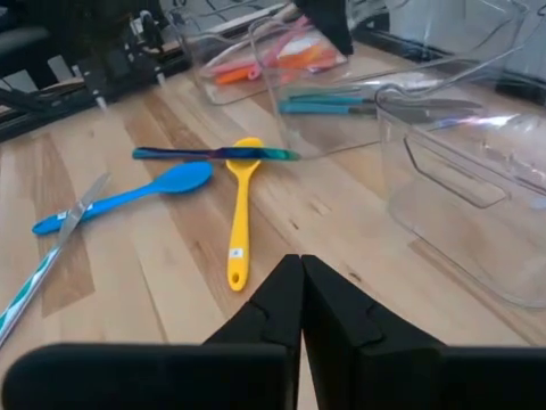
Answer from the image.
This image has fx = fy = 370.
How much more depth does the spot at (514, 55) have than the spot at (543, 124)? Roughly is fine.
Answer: 0.06 metres
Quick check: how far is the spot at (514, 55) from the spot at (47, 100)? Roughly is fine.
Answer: 0.68 metres
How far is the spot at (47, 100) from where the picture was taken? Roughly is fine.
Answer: 0.59 metres
